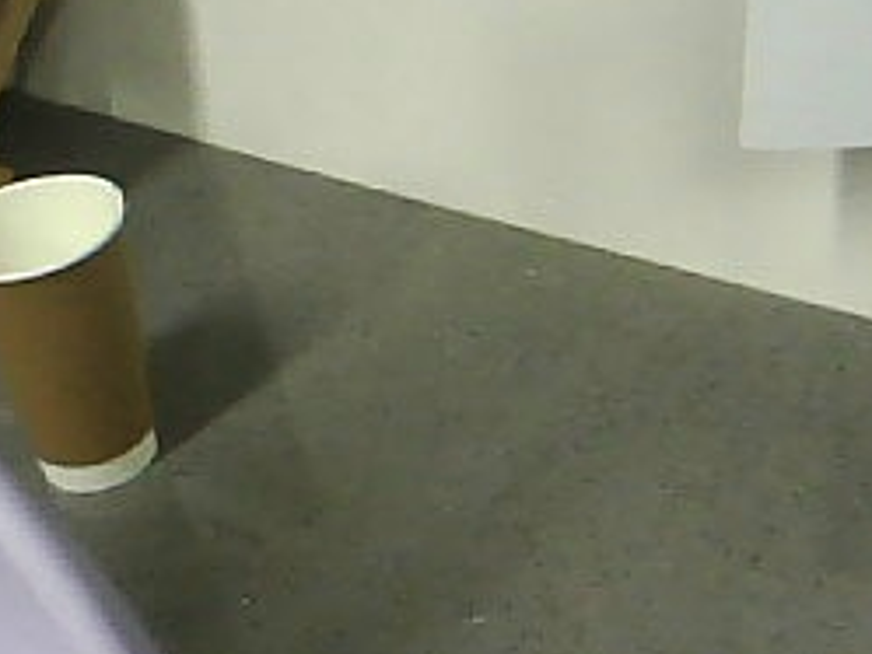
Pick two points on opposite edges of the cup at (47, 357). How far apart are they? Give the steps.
Physical size ≈ 14.4 cm
Opposite edges: (21, 183), (68, 491)
Size in the image = √((68 - 21)² + (491 - 183)²) = 312 px
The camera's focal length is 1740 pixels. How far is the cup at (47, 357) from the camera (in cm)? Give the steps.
Depth = focal length × physical size / size in the image = 1740 × 14.4 / 312 = 80.3 cm
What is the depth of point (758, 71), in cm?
72.7
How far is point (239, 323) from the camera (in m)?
0.93
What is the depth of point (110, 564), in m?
0.79
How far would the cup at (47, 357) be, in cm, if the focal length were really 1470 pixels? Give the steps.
Depth = focal length × physical size / size in the image = 1470 × 14.4 / 312 = 67.8 cm
